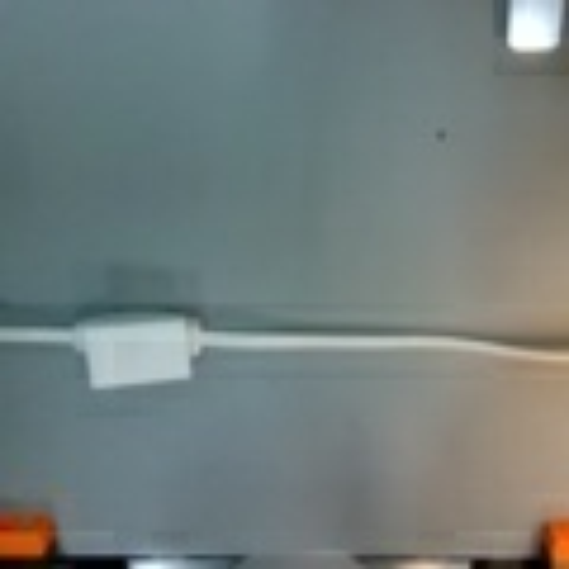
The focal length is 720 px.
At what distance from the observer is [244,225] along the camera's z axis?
0.328 m

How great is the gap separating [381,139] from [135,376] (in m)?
0.152

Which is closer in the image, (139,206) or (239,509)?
(139,206)

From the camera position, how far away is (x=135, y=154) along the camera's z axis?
0.317m

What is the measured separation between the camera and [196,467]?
1.227 feet

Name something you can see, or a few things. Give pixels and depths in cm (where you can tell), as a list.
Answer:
- white cable [381,343]
- inline switch [135,348]: 32.1 cm

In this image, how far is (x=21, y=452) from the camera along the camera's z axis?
370 mm

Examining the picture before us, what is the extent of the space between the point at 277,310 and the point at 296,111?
0.092m

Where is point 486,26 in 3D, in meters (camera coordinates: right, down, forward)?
(0.073, -0.115, 0.299)

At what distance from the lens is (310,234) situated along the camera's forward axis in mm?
329

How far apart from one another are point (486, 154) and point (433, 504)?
0.185m

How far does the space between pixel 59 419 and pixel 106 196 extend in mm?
118

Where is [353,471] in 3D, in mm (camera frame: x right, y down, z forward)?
(24, 86, 375)

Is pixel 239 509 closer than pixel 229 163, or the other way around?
pixel 229 163

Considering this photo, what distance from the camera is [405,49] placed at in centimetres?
30.2

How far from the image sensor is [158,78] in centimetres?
30.7

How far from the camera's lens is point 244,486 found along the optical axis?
378 millimetres
